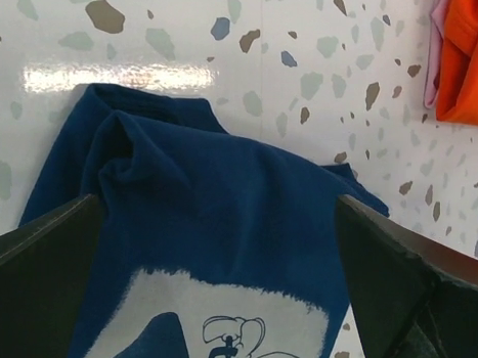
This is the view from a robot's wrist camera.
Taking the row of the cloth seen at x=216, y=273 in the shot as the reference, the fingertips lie above it.
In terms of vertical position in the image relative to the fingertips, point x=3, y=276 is further down.
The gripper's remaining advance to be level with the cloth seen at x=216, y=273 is 0.8 inches.
